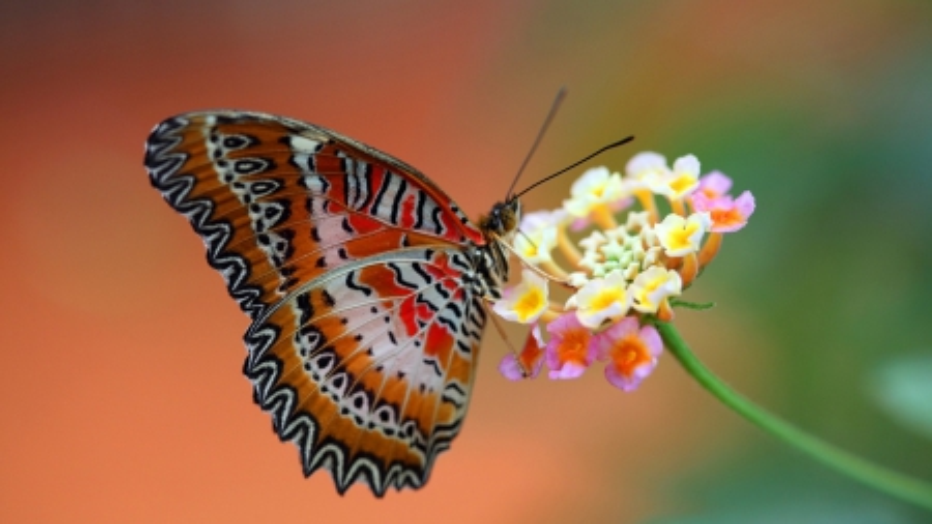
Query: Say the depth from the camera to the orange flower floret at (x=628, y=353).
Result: 12.7 centimeters.
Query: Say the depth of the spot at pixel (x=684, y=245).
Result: 13.0 centimeters.
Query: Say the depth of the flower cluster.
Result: 13.6 centimeters.
